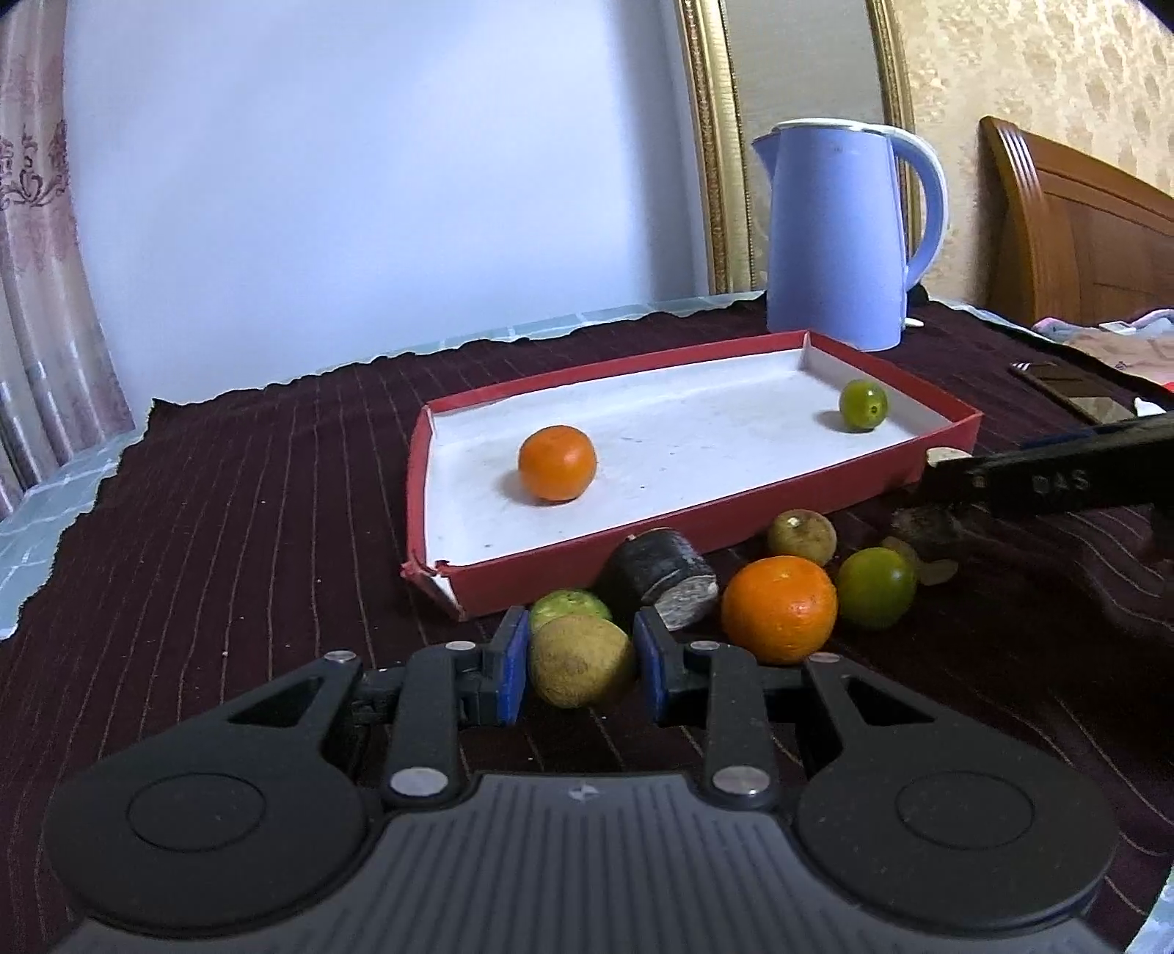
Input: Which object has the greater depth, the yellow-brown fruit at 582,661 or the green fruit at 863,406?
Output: The green fruit.
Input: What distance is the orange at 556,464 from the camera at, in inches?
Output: 11.2 in.
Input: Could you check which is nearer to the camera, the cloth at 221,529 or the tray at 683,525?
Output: The tray.
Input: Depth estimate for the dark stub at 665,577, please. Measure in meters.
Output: 0.197 m.
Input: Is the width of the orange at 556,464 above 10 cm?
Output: No.
